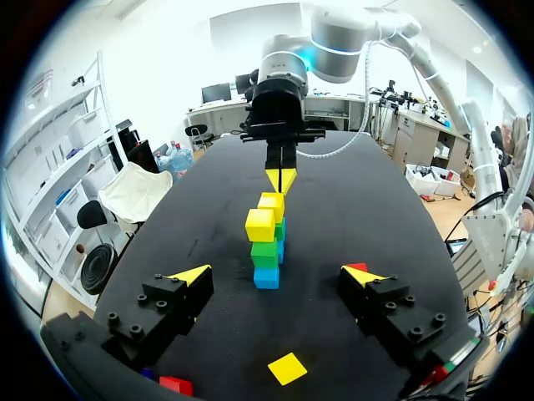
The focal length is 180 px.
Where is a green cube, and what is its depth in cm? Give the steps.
Pixel: (264, 252)
Endpoints: (251, 255), (277, 254)
Apparent span = √((277 − 251)² + (255 − 254)²) = 26 px
True span ≈ 3.1 cm
Distance from the camera = focal length × true span / apparent span = 180 × 3.1 / 26 = 21.5 cm
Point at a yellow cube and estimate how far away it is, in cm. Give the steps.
Pixel: (260, 219)
Endpoints: (260, 209), (260, 241)
Apparent span = 241 − 209 = 32 px
True span ≈ 4.1 cm
Distance from the camera = focal length × true span / apparent span = 180 × 4.1 / 32 = 23.1 cm
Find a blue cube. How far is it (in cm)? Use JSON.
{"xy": [265, 277], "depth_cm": 21.0}
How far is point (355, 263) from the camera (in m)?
0.24
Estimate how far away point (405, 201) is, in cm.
33.4
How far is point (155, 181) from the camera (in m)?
1.17
